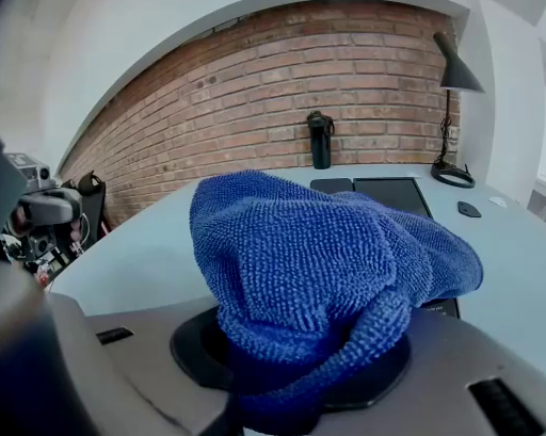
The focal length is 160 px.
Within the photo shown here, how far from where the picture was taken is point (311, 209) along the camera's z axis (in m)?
0.07

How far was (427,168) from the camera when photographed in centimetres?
42.4

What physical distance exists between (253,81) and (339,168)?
49.7 cm

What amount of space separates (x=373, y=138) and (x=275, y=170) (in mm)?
426

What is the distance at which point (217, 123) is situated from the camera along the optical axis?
652 mm

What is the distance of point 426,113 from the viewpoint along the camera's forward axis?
377 millimetres

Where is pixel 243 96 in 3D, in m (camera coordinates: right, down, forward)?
(-0.135, -0.497, 0.561)

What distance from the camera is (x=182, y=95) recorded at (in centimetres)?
61.9

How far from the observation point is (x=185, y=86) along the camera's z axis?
59.4cm

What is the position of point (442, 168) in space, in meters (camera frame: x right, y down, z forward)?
(0.563, -0.156, 0.351)

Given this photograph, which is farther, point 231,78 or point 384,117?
point 231,78

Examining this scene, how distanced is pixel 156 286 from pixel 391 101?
2.763 feet

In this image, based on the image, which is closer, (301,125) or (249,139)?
(301,125)

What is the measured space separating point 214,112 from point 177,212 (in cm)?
48.7

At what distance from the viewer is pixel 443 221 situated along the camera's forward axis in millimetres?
204

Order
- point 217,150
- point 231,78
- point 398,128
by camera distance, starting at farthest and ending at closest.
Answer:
point 217,150
point 231,78
point 398,128

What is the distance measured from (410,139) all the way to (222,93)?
31.93 inches

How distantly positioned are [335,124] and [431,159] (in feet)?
1.46

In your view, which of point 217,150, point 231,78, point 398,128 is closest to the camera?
point 398,128

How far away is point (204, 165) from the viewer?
0.79 metres

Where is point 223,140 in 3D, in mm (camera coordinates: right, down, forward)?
(-236, -354, 686)

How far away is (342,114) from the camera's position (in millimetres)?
496

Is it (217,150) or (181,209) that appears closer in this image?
(181,209)
